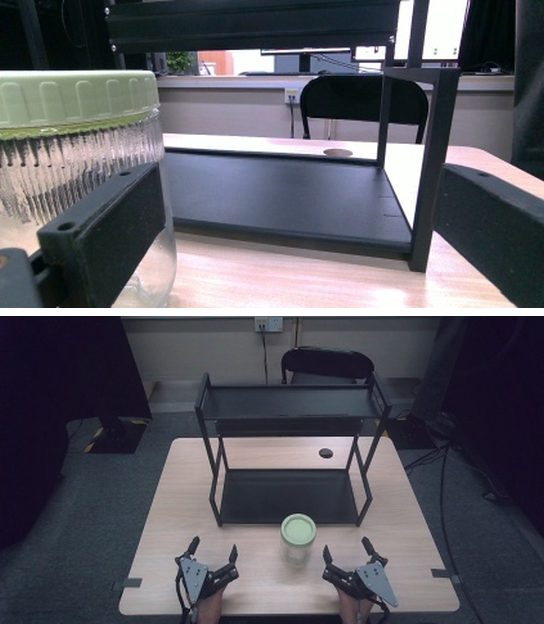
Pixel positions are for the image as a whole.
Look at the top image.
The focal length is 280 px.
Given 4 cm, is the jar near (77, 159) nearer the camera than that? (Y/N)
N.

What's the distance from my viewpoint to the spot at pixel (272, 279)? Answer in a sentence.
The photo places the spot at pixel (272, 279) at a depth of 19.1 cm.

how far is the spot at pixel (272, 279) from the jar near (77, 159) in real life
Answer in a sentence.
The distance of the jar near (77, 159) from the spot at pixel (272, 279) is about 14.4 cm.

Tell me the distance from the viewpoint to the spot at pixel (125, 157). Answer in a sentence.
In this image, the depth of the spot at pixel (125, 157) is roughly 11.1 cm.

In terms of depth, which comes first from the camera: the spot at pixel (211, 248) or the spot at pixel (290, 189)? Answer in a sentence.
The nearer to the camera, of the spot at pixel (211, 248) and the spot at pixel (290, 189), is the spot at pixel (211, 248).

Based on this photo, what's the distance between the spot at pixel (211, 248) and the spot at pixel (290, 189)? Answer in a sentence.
Measured in 3D, the distance from the spot at pixel (211, 248) to the spot at pixel (290, 189) is 11.5 cm.

